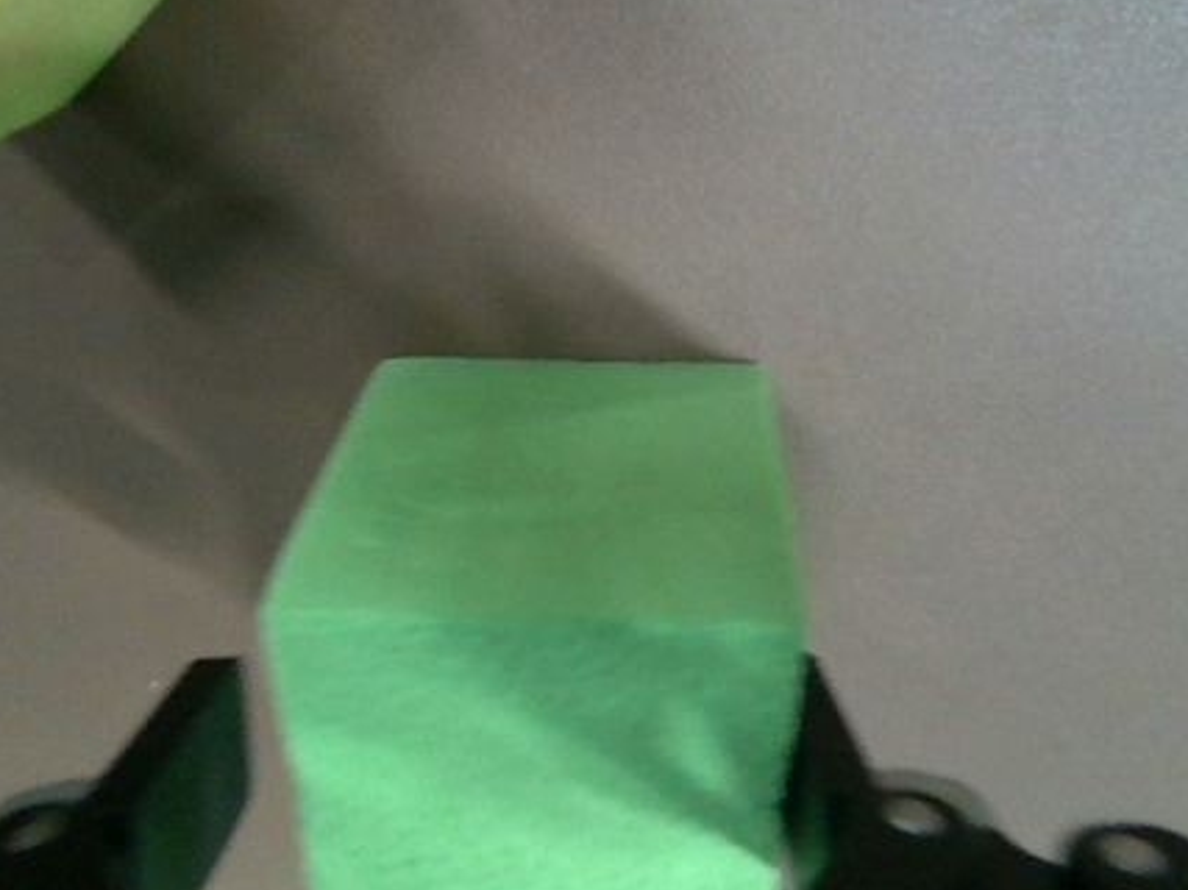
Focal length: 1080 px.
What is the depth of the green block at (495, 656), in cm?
11.5
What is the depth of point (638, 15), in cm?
14.3
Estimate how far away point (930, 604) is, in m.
0.179
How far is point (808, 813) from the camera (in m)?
0.122
